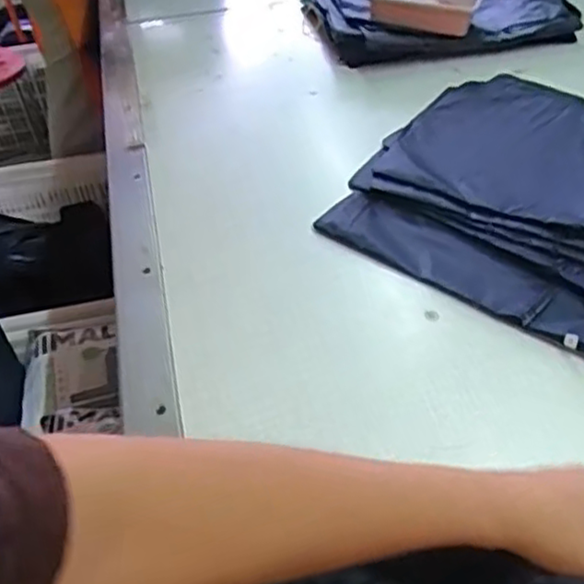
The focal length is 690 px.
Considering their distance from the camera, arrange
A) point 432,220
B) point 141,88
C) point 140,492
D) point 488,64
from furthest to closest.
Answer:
point 488,64 → point 141,88 → point 432,220 → point 140,492

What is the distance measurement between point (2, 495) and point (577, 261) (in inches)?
23.71

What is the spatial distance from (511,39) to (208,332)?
2.304 ft

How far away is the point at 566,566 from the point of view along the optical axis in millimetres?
366

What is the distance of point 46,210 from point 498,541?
5.281 ft

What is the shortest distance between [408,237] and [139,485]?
0.508 m

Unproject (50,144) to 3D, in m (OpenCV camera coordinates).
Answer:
(-0.785, -0.482, 2.243)

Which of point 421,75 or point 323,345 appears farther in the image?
point 421,75

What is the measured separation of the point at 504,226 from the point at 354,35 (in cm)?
46.0

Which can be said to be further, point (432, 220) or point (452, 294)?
point (432, 220)

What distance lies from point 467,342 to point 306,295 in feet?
0.548

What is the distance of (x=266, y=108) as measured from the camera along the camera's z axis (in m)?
0.927

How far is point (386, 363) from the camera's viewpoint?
63.3 centimetres

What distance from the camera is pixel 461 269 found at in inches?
27.39

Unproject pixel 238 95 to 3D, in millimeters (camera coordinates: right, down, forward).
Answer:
(-76, -279, 971)

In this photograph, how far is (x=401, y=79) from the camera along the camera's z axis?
1.014 metres

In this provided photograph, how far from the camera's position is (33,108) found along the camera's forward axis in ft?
7.025

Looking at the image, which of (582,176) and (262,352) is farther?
(582,176)

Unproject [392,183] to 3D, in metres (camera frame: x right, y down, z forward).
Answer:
(0.120, -0.129, 0.809)

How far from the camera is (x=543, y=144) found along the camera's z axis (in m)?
0.861

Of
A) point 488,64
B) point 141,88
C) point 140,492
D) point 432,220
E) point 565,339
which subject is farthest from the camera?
point 488,64

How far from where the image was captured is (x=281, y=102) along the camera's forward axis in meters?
0.940

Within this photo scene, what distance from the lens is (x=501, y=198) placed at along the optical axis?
0.789 m
